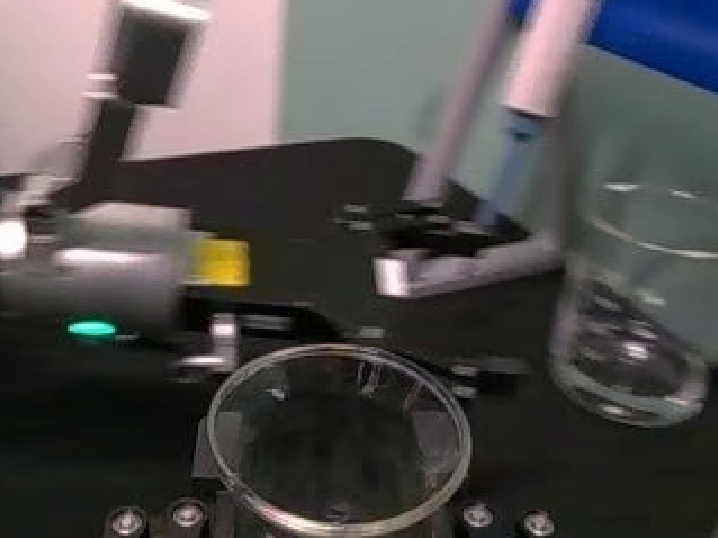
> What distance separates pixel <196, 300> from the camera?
Around 37.0 cm
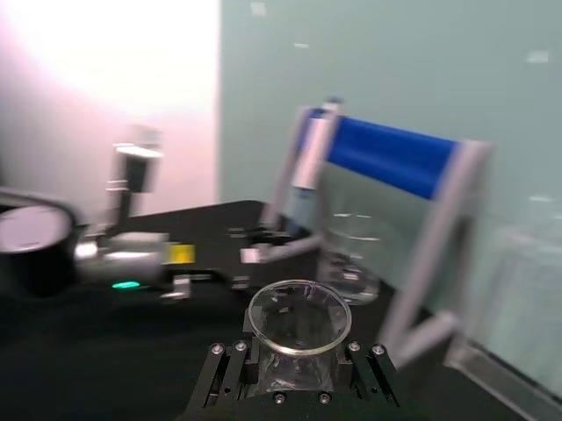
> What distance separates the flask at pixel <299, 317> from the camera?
Around 17.6 cm
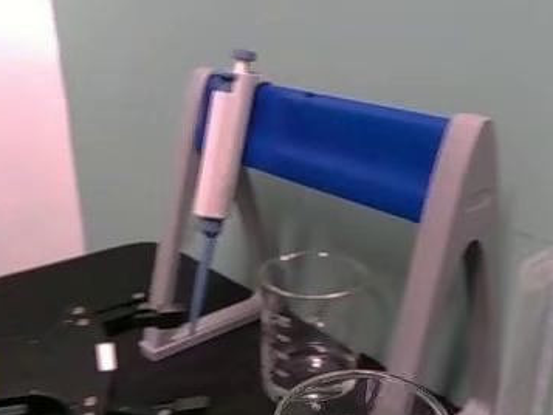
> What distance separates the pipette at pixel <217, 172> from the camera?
Around 50.4 cm
